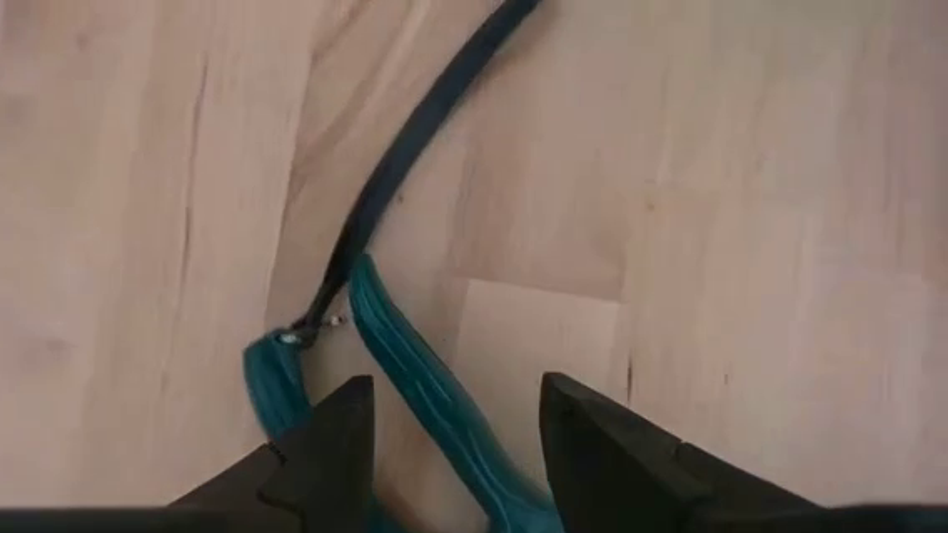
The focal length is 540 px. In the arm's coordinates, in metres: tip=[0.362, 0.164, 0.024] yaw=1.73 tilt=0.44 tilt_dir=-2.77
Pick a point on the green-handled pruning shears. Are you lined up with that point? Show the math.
Green-handled pruning shears: at (414, 393)
Spot straight below the gripper: (461, 385)
Error right in the picture: about -0.011 m
Error up in the picture: about -0.001 m
Picture right, in the arm's axes = (cos(yaw), sin(yaw)) = (cos(1.73), sin(1.73)) = (-0.159, 0.987)
Picture up, in the arm's axes = (-sin(yaw), cos(yaw)) = (-0.987, -0.159)
Move = error right * picture right + error up * picture up = -0.011 * (-0.159, 0.987) + (-0.001) * (-0.987, -0.159) = (0.003, -0.011) m
Goal = tip + move = (0.362, 0.164) + (0.003, -0.011) = (0.365, 0.153) m
Distance to move = sqrt(0.003^2 + (-0.011)^2) = 0.011 m
Lined up (within 0.02 m)? 0.011 < 0.02, so yes
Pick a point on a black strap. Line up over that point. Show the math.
Black strap: at (401, 152)
Spot straight below the gripper: (461, 385)
Error right in the picture: about -0.016 m
Error up in the picture: about 0.060 m
Picture right, in the arm's axes = (cos(yaw), sin(yaw)) = (cos(1.73), sin(1.73)) = (-0.159, 0.987)
Picture up, in the arm's axes = (-sin(yaw), cos(yaw)) = (-0.987, -0.159)
Move = error right * picture right + error up * picture up = -0.016 * (-0.159, 0.987) + 0.060 * (-0.987, -0.159) = (-0.057, -0.025) m
Goal = tip + move = (0.362, 0.164) + (-0.057, -0.025) = (0.305, 0.139) m
Distance to move = sqrt((-0.057)^2 + (-0.025)^2) = 0.062 m
Lined up before moving (within 0.02 m)? 0.062 >= 0.02, so no
